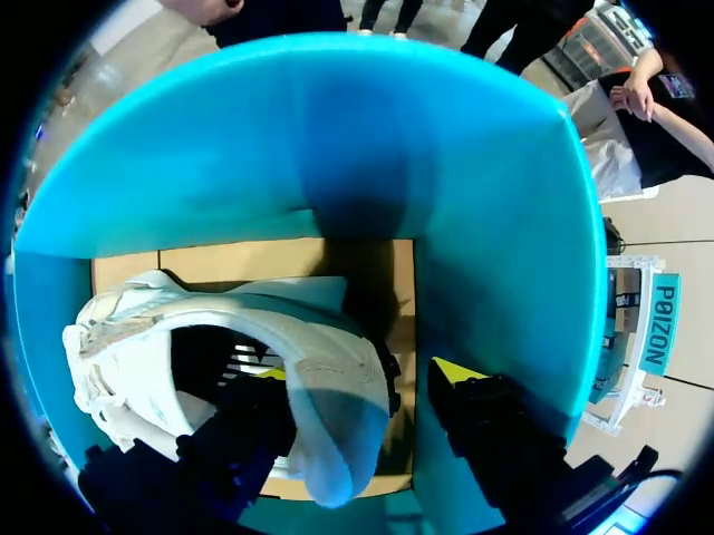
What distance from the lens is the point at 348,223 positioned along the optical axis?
0.130 m

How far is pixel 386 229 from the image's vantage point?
143 millimetres

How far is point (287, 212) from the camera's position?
10.6 cm

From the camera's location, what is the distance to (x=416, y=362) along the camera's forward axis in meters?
0.171

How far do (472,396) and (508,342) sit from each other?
0.024 metres

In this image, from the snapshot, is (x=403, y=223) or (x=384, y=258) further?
(x=384, y=258)

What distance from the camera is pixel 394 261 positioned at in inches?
6.60

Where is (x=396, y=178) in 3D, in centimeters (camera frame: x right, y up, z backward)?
(0.9, 3.6, -8.3)

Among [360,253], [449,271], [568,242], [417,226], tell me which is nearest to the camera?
[568,242]

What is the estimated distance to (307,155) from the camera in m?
0.064

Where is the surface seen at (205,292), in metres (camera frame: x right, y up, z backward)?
(-0.126, -0.014, -0.145)

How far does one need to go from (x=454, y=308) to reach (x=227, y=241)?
0.152 metres

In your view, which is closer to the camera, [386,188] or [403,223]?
[386,188]

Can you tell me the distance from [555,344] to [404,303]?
4.86 inches

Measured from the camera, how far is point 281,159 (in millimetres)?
64

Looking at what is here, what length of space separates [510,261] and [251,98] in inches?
3.53

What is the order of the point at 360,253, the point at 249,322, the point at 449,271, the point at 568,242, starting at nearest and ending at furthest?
the point at 568,242
the point at 249,322
the point at 449,271
the point at 360,253

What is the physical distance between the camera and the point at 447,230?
11.6cm

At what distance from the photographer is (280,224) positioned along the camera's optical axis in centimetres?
12.1

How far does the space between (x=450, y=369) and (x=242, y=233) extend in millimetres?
136

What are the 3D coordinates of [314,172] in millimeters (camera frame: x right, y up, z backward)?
(-20, 35, -75)

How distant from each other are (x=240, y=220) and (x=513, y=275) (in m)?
0.127

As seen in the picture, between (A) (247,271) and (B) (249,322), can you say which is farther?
(A) (247,271)
